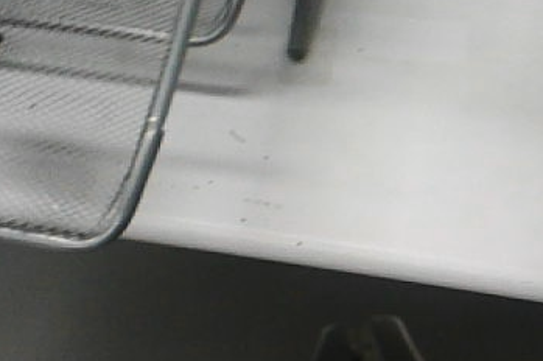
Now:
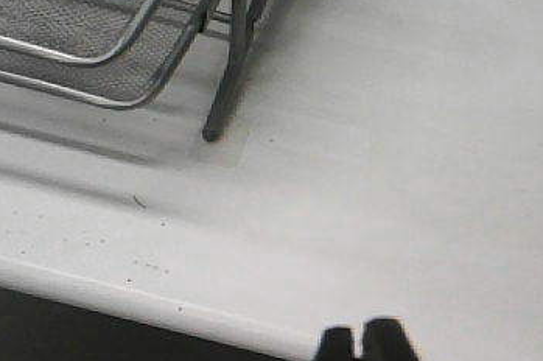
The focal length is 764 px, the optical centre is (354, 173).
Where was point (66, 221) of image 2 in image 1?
[171, 167]
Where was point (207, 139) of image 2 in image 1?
[294, 58]
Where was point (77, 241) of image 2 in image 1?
[185, 187]
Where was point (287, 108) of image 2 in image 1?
[371, 10]
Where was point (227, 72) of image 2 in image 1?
out of view
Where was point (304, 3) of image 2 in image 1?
out of view
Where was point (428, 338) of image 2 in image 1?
out of view
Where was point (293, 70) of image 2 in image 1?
out of view
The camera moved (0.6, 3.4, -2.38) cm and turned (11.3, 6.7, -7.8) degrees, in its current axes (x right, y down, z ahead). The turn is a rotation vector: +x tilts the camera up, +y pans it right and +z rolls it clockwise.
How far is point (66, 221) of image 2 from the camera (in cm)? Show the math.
Match in image 1: (171, 167)
Lens distortion: small
Corrected for the turn = (171, 167) rotated by (-11.3, -6.7, 7.8) degrees = (62, 289)
Parallax in y = 289 − 221 = 68 px
Pixels from centre = 289 − 173 = 116 px
Depth = (focal length × move down − pixels from centre × move ahead) / parallax = (764 × 3.4 − 116 × (-2.38)) / 68 = (2597.6 − (-276.08)) / 68 = 2873.68 / 68 = 42.3 cm
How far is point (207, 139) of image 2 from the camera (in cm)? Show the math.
Match in image 1: (294, 58)
Lens distortion: small
Corrected for the turn = (294, 58) rotated by (-11.3, -6.7, 7.8) degrees = (210, 195)
Parallax in y = 195 − 139 = 56 px
Pixels from centre = 195 − 173 = 22 px
Depth = (focal length × move down − pixels from centre × move ahead) / parallax = (764 × 3.4 − 22 × (-2.38)) / 56 = (2597.6 − (-52.36)) / 56 = 2649.96 / 56 = 47.3 cm
